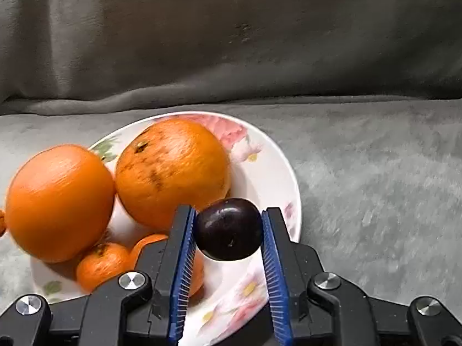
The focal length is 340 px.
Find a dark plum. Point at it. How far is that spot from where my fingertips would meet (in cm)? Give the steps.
Where the fingertips would meet: at (227, 223), depth ≈ 12.9 cm
Dark plum: at (229, 229), depth ≈ 11.3 cm
Ahead = object depth - fingertip depth = 11.3 - 12.9 = -1.6 cm
Right of the fingertips ≈ 0.0 cm
Down from the fingertips ≈ -0.3 cm
Total distance = √(ahead² + right² + down²) = √((-1.6)² + 0.0² + (-0.3)²) = 1.6 cm
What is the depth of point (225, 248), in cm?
11.4
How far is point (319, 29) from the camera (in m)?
0.244
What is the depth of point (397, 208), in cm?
18.9
